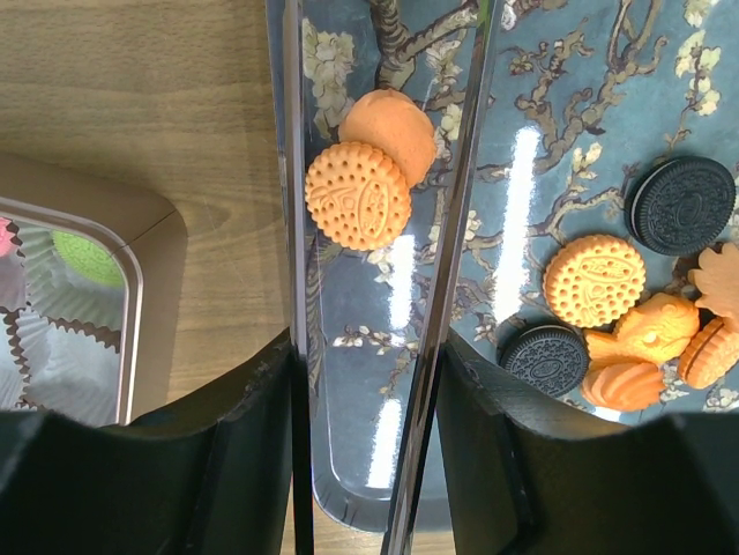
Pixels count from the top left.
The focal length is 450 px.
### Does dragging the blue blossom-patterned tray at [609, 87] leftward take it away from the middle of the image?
no

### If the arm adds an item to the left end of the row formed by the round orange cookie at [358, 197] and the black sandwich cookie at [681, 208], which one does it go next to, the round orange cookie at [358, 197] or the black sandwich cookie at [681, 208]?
the round orange cookie

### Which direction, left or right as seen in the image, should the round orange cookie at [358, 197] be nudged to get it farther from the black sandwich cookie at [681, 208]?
left

